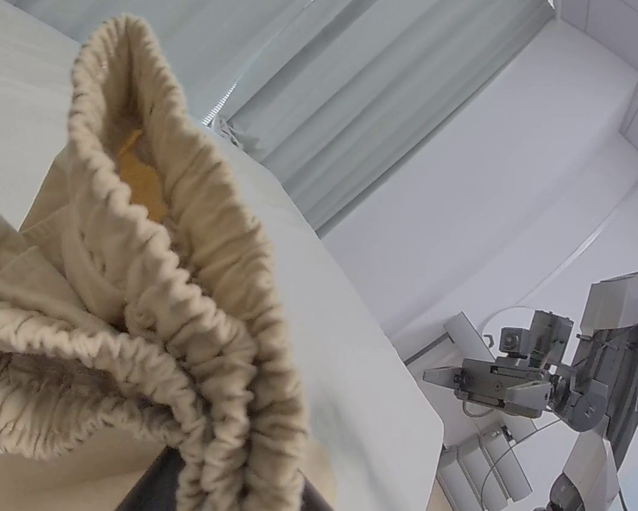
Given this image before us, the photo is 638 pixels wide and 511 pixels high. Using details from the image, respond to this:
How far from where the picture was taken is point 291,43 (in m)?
1.20

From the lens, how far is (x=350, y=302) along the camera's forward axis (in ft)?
3.46

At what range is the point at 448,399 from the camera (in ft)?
7.95

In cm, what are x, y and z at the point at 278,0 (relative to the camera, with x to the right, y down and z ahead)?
(-8.6, -97.5, 102.3)

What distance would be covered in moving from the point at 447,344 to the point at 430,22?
2.12 meters

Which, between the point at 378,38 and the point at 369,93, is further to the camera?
the point at 369,93

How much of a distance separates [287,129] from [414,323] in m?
1.71

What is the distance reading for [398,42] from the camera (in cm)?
147.3

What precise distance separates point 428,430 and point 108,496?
0.96m

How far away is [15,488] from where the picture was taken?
0.09m

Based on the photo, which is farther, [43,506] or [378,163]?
[378,163]

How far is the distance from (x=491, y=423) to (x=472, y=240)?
1.43m

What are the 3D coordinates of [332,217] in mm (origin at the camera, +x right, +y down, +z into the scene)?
(106, -274, 2353)

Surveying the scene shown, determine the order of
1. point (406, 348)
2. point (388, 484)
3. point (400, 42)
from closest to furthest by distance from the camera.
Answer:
point (388, 484) → point (400, 42) → point (406, 348)

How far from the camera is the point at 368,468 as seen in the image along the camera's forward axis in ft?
1.42

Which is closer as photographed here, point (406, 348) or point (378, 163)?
point (378, 163)

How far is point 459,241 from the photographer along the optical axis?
6.980 ft

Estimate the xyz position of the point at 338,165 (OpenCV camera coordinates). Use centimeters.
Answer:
(13.6, -54.8, 195.7)

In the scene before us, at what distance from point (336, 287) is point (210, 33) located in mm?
1023

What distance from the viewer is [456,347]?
2.38 m

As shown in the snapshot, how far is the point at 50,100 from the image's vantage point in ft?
1.12

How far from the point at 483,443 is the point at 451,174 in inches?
72.77

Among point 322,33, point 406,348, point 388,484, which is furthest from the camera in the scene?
point 406,348
